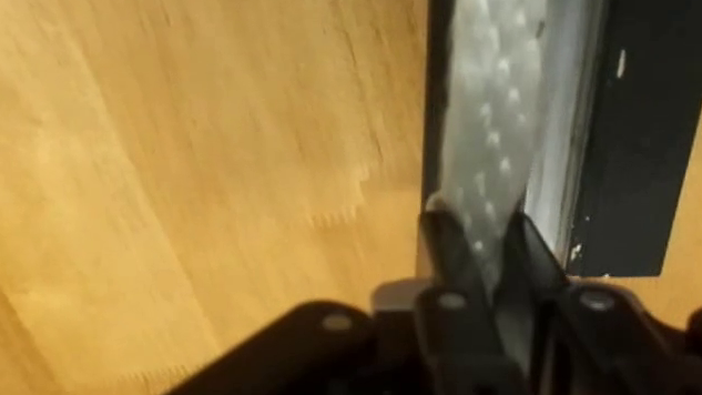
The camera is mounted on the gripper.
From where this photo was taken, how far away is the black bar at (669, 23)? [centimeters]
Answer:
~18.9 centimeters
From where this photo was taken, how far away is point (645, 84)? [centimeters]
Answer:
~19.8 centimeters
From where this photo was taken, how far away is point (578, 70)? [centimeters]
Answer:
~19.8 centimeters
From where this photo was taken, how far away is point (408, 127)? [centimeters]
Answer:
~27.6 centimeters
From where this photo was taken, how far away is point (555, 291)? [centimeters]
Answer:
~13.5 centimeters
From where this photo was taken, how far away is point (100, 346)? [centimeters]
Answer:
~34.4 centimeters
